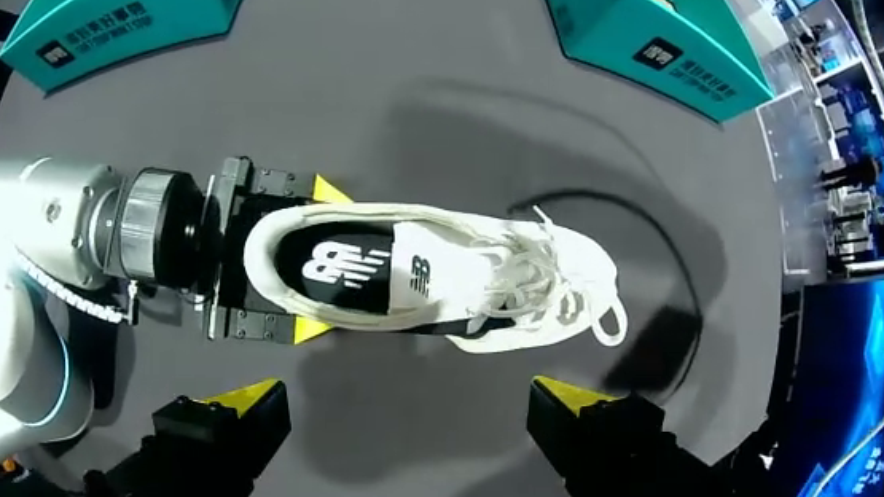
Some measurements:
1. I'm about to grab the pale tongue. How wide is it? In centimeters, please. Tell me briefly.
The width of the pale tongue is 6.3 cm.
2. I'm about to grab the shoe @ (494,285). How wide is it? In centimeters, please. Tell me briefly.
The width of the shoe @ (494,285) is 7.7 cm.
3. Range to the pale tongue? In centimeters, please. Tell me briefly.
The estimated depth of the pale tongue from the camera is 21.3 cm.
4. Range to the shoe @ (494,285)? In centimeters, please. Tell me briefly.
The z-distance from the camera to the shoe @ (494,285) is 21.5 cm.
